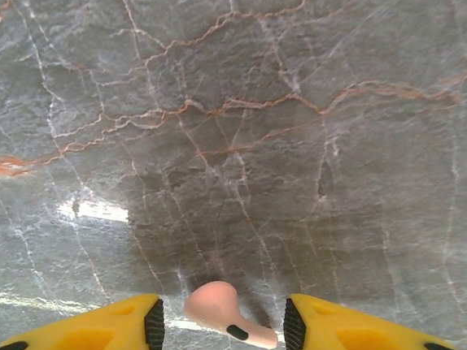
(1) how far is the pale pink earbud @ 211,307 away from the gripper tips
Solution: Around 5 millimeters.
